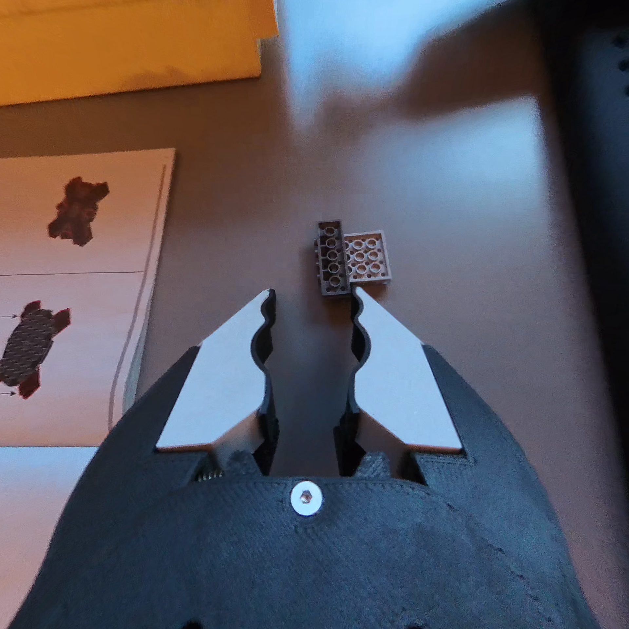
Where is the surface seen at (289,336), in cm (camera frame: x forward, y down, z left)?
(15.0, 1.3, 1.4)

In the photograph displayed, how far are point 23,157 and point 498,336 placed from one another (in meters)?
0.35

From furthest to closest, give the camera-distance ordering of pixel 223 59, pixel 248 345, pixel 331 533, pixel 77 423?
pixel 223 59
pixel 77 423
pixel 248 345
pixel 331 533

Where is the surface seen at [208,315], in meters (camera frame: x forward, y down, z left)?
(0.156, 0.000, 0.063)

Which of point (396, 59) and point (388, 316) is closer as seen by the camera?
point (388, 316)

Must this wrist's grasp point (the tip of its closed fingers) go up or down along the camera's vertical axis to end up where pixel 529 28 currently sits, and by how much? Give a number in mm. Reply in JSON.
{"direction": "up", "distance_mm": 209}

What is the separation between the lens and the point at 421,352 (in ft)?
0.30

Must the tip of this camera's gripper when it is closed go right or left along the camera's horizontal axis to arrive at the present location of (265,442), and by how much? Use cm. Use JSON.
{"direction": "left", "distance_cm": 2.4}

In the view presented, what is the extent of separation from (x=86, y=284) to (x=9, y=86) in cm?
18.1

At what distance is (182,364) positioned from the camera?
0.09m

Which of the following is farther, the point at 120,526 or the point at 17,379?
the point at 17,379

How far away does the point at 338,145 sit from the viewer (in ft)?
0.61

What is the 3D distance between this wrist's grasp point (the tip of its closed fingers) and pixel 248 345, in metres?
0.07

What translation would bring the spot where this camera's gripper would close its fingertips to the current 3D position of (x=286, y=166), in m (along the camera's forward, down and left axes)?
(0.031, -0.089, 0.019)

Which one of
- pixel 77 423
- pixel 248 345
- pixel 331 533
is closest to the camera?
pixel 331 533

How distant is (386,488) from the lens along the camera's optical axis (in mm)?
51

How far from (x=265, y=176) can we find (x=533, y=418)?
0.692ft

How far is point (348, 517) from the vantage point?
48mm

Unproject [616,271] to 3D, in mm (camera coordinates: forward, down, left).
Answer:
(137, -22, -156)

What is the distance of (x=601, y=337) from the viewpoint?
139mm

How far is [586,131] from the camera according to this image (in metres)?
0.16

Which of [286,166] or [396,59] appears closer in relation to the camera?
[286,166]

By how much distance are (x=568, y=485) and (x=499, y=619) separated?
0.425 ft

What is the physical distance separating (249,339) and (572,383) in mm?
161

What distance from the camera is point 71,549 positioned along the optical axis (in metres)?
0.05

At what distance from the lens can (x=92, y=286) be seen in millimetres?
163

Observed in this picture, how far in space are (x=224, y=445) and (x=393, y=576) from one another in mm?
42
